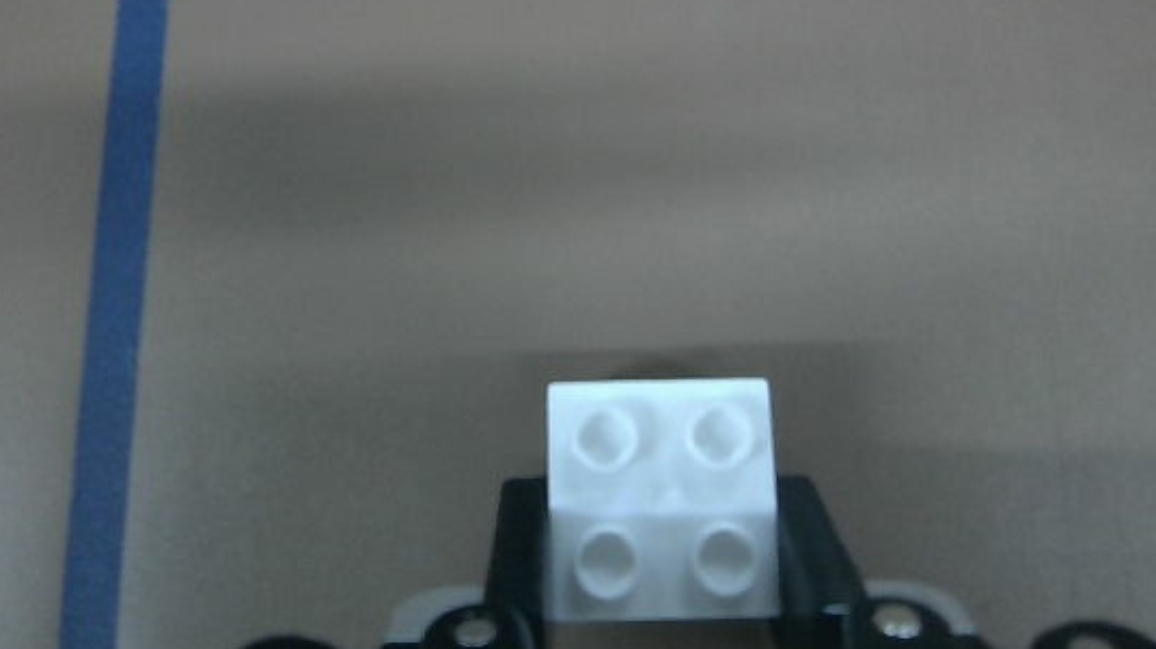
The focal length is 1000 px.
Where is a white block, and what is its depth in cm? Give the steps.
Position in the image: (663, 466)
Endpoints: (662, 382), (662, 617)
Apparent size = 617 - 382 = 235 px
Actual size ≈ 3.2 cm
Depth = focal length × actual size / apparent size = 1000 × 3.2 / 235 = 13.6 cm
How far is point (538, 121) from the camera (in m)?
0.18
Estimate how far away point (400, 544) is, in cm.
16.7
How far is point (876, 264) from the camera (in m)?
0.17
